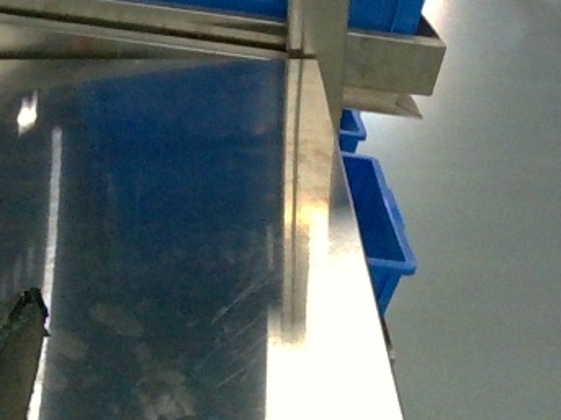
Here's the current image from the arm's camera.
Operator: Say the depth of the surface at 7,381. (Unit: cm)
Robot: 9.0 cm
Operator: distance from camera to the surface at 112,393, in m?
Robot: 0.346 m
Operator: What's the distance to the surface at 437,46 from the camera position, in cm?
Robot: 79.8 cm
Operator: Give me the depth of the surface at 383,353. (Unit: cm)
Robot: 37.8 cm
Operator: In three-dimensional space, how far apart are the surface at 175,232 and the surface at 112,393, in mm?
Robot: 144 mm
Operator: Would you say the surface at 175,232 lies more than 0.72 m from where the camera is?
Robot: no
